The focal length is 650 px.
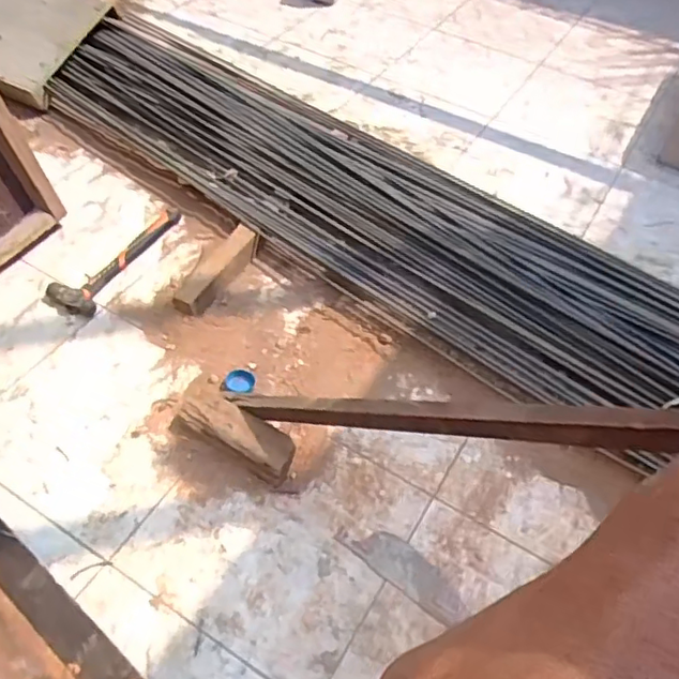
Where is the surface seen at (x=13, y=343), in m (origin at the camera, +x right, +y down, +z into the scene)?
(-0.638, 0.007, 1.264)

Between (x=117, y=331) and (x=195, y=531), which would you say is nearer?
(x=195, y=531)

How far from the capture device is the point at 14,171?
1325 millimetres

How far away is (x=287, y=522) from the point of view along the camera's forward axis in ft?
3.623

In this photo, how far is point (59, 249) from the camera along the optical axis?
4.598ft

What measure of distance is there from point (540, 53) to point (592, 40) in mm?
254

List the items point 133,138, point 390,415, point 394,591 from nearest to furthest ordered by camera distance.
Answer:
1. point 390,415
2. point 394,591
3. point 133,138

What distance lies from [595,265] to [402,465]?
64.3 cm

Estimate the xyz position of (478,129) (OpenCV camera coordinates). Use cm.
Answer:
(38.7, -58.7, 180.4)

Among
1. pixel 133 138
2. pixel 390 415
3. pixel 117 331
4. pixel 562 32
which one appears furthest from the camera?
pixel 562 32

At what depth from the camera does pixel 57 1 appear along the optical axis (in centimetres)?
165.4

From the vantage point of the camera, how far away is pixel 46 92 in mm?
1610

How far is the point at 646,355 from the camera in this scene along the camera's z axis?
1.281 meters

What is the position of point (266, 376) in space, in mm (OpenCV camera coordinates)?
(-145, 73, 1273)

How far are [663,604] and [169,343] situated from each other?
48.03 inches

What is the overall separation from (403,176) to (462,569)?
0.906 m

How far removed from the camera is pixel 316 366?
1.303 metres

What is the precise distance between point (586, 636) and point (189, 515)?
3.365 ft

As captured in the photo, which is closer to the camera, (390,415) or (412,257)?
(390,415)

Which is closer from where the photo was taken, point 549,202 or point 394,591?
point 394,591

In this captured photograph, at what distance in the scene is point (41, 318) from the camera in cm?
129.8

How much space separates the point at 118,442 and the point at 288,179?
70.1cm

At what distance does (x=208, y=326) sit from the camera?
1.324 metres
